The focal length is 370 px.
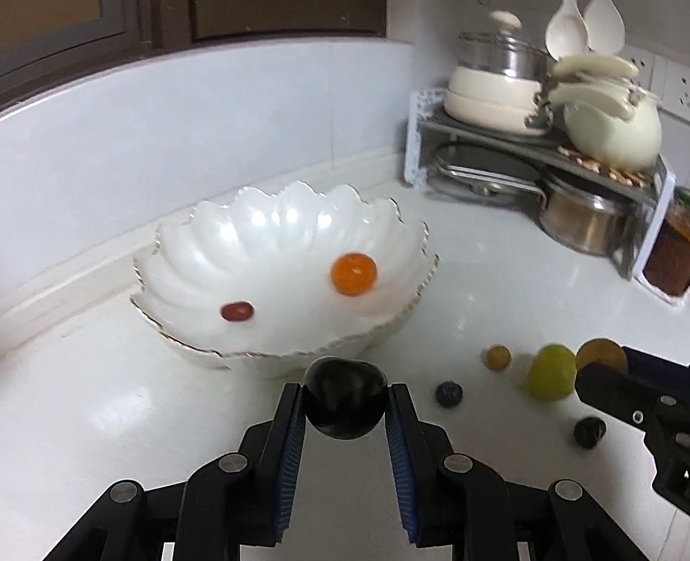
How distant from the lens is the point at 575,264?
17.40 inches

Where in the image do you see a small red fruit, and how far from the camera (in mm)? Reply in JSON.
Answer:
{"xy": [237, 312], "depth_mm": 334}

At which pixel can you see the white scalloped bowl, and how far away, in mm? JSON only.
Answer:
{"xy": [204, 276], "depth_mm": 386}

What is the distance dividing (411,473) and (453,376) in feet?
0.793

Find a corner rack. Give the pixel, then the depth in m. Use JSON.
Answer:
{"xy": [541, 156], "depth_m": 0.426}

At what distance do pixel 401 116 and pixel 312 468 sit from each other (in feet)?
1.883

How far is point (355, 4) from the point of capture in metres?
0.496

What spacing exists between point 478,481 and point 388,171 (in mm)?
612

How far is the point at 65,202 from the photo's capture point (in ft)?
1.025

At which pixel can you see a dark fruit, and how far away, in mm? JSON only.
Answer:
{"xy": [589, 432], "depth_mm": 222}

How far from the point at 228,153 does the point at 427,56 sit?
15.90 inches

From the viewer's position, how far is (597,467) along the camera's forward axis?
21.4 centimetres

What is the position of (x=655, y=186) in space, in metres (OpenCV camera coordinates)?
(0.435, -0.139, 0.372)

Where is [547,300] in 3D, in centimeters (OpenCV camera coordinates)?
(23.3, 2.1, 38.0)

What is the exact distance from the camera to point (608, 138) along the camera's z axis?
1.221 ft

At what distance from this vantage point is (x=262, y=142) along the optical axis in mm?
458

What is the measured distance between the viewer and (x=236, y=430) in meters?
0.256

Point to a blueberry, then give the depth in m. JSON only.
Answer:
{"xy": [449, 393], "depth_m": 0.269}

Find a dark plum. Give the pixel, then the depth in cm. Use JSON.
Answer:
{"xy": [345, 398], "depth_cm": 10.8}

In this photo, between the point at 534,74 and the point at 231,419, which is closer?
the point at 231,419

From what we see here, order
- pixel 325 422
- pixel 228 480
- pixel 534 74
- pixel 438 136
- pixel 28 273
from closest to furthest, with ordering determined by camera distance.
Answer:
pixel 228 480
pixel 325 422
pixel 28 273
pixel 534 74
pixel 438 136

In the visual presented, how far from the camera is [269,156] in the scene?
1.561ft

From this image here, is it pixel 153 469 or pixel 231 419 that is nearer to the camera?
pixel 153 469
